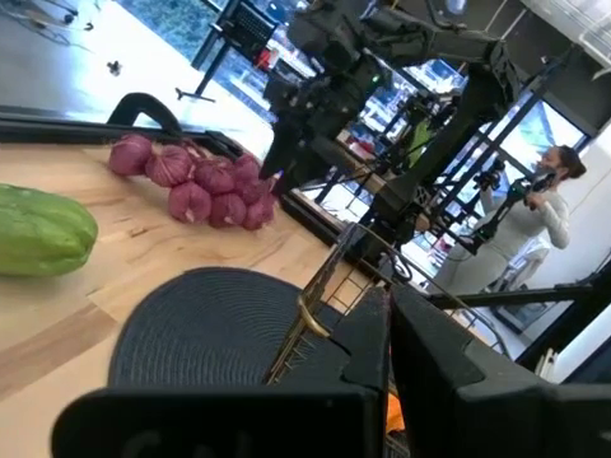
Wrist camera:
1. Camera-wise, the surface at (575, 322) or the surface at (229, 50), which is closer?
The surface at (575, 322)
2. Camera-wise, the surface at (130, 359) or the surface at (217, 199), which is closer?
The surface at (130, 359)
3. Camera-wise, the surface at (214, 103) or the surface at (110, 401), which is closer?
The surface at (110, 401)
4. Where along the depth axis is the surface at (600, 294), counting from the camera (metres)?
0.668 m
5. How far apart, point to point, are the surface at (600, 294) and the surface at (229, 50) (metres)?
4.327 m
